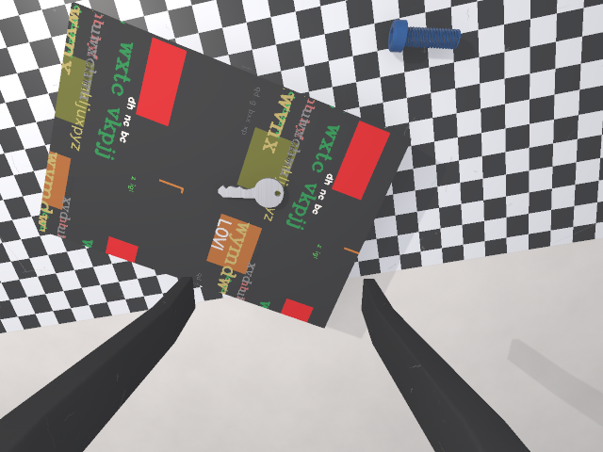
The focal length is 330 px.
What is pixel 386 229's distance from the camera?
10.29 inches

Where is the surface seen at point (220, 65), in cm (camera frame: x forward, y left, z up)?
(19.8, 5.0, 9.8)

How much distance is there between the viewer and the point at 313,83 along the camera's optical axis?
0.232 meters

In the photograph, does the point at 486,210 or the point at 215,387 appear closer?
the point at 486,210

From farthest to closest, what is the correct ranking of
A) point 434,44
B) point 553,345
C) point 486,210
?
point 553,345 > point 486,210 > point 434,44

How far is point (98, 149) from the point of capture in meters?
0.214

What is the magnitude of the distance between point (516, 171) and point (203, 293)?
0.270m

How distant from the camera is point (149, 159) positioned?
0.707 feet

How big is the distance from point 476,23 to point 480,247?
16.3 cm

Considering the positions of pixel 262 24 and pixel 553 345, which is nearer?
pixel 262 24

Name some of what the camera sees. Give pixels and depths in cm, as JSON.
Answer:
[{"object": "bolt", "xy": [421, 37], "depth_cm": 21.0}, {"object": "book", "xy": [195, 139], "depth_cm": 21.1}, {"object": "key", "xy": [257, 192], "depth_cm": 21.6}]

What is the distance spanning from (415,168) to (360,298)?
11.7cm

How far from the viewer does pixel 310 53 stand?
0.227 meters

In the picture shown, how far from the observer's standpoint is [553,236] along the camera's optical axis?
26.0 centimetres

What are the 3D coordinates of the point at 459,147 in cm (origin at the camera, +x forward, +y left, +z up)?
(24.2, -11.8, 5.9)

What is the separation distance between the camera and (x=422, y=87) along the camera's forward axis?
0.231m

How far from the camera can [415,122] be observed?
0.238 metres

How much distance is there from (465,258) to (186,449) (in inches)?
13.02
